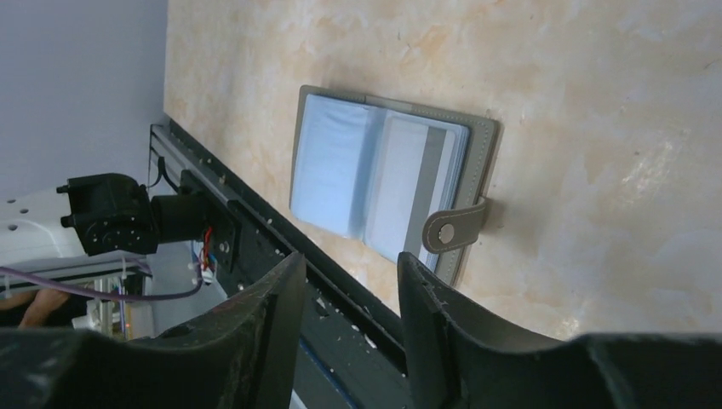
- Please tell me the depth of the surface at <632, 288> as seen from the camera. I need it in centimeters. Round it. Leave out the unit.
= 16
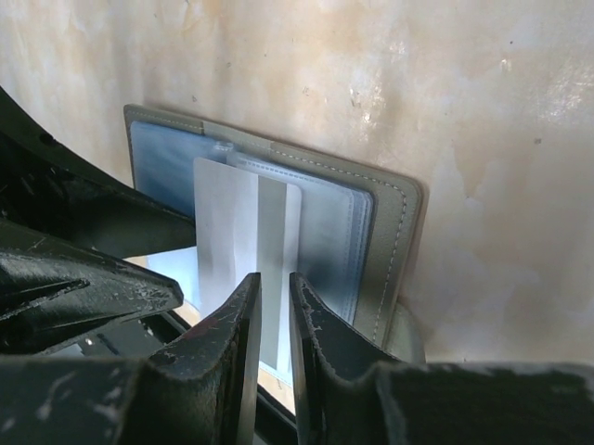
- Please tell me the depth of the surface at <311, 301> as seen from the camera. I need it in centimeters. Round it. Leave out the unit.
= 11
